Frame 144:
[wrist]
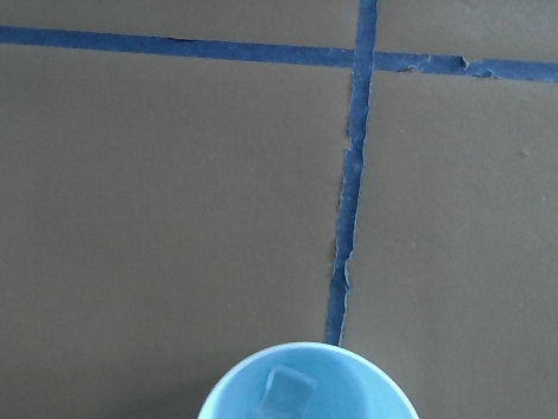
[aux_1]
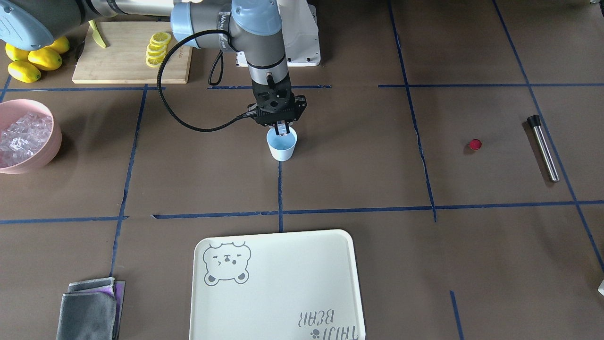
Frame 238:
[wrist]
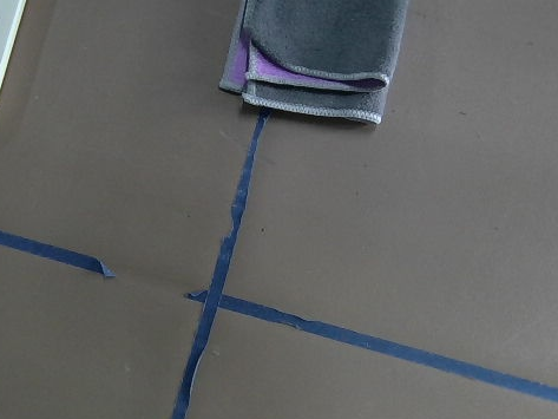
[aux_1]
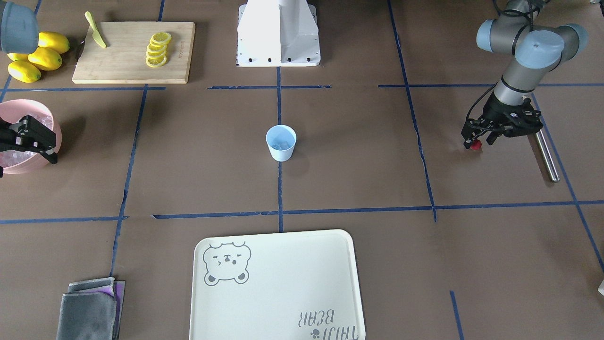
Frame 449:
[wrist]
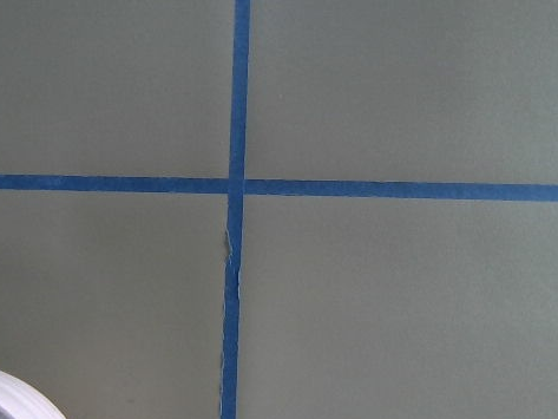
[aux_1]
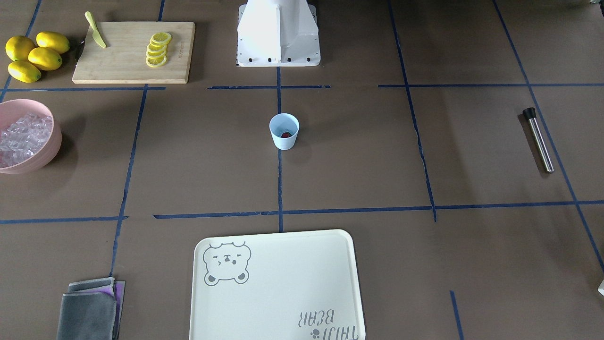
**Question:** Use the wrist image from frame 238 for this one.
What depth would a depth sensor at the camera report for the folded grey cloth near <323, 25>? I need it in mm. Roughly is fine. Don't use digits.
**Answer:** Three hundred ninety-seven millimetres.

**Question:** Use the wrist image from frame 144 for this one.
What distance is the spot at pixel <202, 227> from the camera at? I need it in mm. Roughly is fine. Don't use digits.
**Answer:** Two hundred seventy-two millimetres.

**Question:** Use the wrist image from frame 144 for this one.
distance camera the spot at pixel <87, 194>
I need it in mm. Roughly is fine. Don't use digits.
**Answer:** Two hundred seventy-eight millimetres.

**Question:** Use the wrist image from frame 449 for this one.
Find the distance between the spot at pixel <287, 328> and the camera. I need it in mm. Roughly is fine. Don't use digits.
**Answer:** Three hundred forty-four millimetres.

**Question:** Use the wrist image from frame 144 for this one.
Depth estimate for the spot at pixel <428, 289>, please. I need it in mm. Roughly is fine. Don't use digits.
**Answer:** Two hundred sixty-one millimetres.

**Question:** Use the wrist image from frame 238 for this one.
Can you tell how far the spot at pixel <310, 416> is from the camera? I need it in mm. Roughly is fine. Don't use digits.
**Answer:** Three hundred eighty-eight millimetres.

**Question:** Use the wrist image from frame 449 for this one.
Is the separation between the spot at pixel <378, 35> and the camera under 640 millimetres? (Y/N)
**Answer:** Y.

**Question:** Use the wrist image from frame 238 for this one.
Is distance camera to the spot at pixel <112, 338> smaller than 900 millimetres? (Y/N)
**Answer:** Y.

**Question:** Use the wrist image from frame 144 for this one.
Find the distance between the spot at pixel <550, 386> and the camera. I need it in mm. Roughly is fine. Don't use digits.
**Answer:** Two hundred fifty-three millimetres.

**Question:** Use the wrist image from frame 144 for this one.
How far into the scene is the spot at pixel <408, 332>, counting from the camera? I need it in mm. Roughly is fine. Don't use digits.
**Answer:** Two hundred fifty-nine millimetres.

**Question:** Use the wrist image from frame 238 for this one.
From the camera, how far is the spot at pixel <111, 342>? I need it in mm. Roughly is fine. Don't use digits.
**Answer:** Three hundred eighty-eight millimetres.

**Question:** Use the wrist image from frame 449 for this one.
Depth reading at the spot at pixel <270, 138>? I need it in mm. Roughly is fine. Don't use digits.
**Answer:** Three hundred forty-eight millimetres.

